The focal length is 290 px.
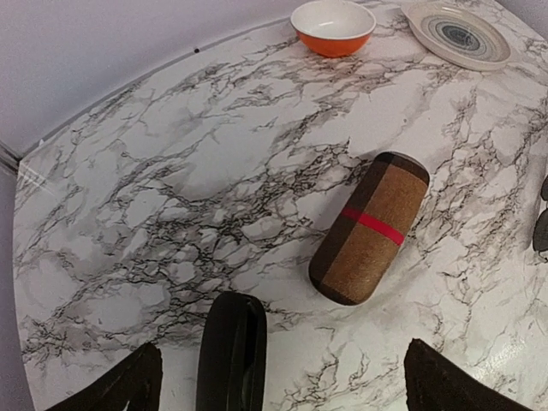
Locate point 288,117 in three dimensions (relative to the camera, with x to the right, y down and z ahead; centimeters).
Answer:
(1.1, -11.3, 33.6)

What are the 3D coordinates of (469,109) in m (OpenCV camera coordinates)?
(0.254, -0.137, 0.314)

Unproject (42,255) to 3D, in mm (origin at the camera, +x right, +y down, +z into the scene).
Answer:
(-331, 61, 309)

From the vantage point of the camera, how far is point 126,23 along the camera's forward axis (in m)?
0.35

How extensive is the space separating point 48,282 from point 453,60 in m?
0.65

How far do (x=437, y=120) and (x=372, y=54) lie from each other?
0.473ft

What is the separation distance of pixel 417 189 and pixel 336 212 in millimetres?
83

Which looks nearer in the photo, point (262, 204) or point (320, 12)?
point (262, 204)

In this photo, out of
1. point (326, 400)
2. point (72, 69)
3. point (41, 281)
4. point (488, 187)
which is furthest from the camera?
point (72, 69)

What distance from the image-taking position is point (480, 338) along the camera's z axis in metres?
0.21

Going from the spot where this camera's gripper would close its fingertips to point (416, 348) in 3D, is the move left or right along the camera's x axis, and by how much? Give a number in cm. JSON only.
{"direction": "right", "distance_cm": 4.6}

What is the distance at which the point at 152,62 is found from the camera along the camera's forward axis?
42.8cm

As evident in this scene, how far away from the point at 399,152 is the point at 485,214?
4.74 inches

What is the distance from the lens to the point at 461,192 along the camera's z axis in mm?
272

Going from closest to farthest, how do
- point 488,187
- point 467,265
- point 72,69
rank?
point 467,265 → point 488,187 → point 72,69

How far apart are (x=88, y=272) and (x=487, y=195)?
46.9 centimetres

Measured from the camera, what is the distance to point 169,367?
240 millimetres

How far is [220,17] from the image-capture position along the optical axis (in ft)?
1.35

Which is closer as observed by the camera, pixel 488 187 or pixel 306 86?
pixel 488 187

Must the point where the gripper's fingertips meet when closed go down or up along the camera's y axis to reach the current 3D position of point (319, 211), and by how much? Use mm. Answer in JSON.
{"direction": "up", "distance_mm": 53}

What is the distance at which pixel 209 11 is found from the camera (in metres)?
0.40

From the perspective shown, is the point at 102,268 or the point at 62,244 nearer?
the point at 102,268

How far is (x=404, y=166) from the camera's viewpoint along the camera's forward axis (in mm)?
254

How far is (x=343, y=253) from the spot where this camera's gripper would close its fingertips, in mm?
147

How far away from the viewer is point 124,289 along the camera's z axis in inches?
10.89

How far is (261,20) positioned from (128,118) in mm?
286

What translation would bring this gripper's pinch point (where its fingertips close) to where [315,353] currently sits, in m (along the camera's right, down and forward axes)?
(0.031, 0.071, 0.140)
